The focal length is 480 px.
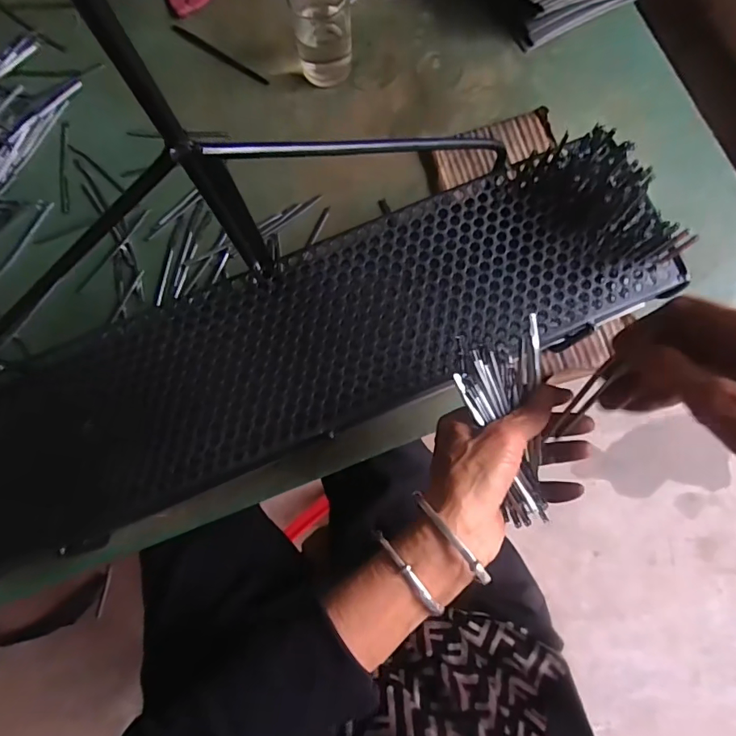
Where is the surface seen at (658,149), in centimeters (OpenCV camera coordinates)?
(30.4, -22.8, 50.6)

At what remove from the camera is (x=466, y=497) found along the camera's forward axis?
0.272 metres

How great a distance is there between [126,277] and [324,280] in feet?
0.732

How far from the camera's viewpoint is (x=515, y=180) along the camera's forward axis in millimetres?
390

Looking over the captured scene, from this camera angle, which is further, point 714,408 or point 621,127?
point 621,127

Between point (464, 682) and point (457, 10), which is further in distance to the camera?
point (457, 10)

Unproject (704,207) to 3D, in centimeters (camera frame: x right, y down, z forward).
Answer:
(33.8, -16.2, 48.5)

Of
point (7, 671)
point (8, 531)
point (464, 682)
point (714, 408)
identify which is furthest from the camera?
point (7, 671)

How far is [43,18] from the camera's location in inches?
20.06

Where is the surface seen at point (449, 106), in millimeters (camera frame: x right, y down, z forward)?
(85, -275, 508)

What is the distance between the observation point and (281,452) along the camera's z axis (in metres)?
0.360

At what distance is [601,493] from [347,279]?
886 millimetres

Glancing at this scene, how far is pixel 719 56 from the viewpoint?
1.185 meters

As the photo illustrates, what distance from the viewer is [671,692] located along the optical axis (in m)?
0.944

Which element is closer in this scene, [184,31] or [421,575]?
[421,575]

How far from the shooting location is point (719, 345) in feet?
0.856

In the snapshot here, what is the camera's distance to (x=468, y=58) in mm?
519

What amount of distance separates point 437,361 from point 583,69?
1.282 ft

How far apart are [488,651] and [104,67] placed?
664 millimetres

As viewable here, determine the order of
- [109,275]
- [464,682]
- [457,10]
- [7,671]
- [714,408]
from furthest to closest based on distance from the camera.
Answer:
[7,671] > [457,10] > [109,275] > [464,682] > [714,408]

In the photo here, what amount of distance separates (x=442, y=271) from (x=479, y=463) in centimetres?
16.3

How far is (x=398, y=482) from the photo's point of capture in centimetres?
46.8

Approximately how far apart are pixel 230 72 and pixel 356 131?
0.482 ft
